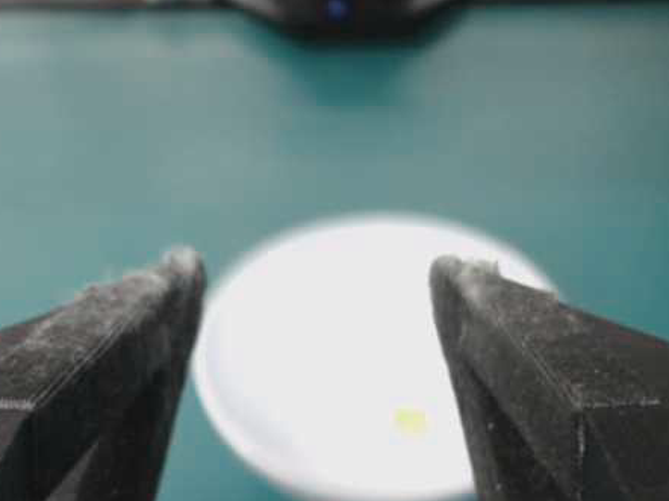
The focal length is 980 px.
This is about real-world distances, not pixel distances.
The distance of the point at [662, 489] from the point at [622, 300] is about 44 cm.
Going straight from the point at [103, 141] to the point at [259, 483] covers 28 cm.
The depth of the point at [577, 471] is 9 cm.
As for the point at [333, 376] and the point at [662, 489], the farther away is the point at [333, 376].
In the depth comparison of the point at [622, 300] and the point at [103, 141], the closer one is the point at [622, 300].
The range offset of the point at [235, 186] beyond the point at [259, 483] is 16 cm.
